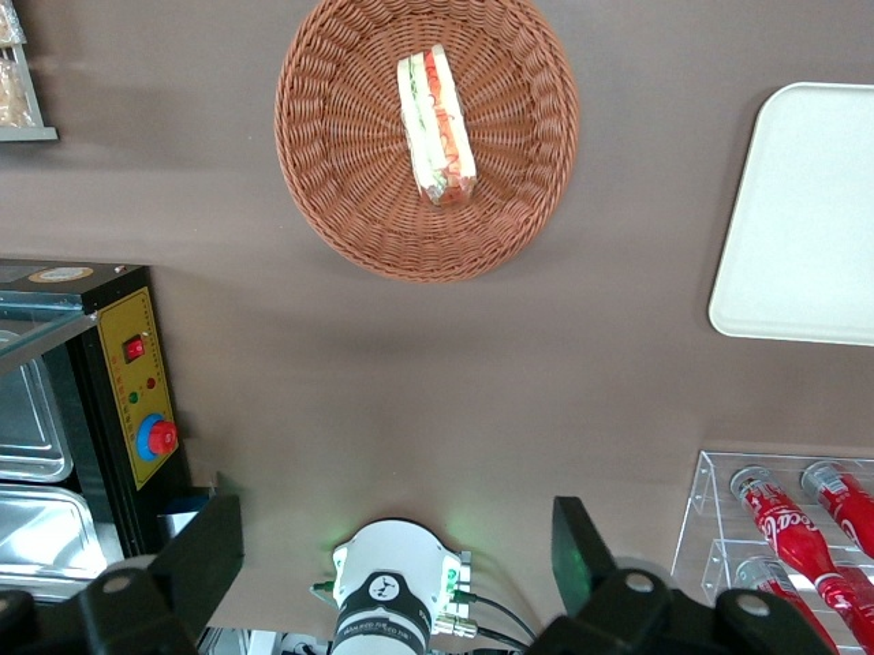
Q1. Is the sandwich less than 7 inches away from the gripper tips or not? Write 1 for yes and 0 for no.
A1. 0

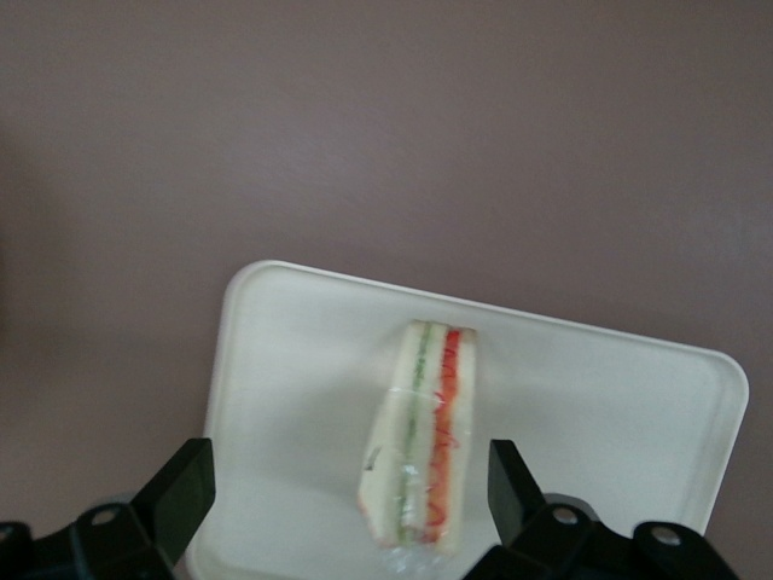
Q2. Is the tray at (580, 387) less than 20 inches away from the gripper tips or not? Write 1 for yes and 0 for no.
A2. 1

